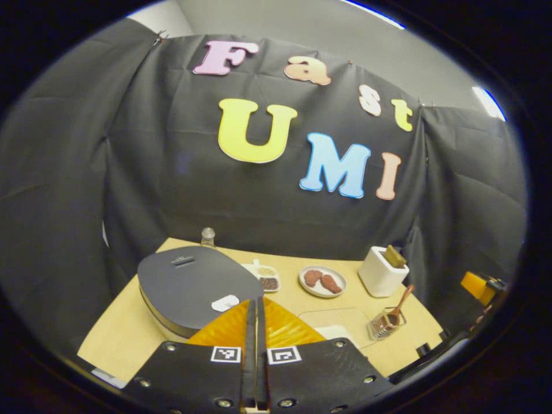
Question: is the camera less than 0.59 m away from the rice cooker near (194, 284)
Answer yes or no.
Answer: yes

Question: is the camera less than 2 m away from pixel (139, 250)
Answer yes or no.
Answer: yes

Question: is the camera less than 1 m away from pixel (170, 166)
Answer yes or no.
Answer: yes

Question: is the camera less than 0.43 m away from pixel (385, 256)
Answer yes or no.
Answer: no

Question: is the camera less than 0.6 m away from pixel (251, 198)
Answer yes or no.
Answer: no

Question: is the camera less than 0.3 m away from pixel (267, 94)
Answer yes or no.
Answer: no

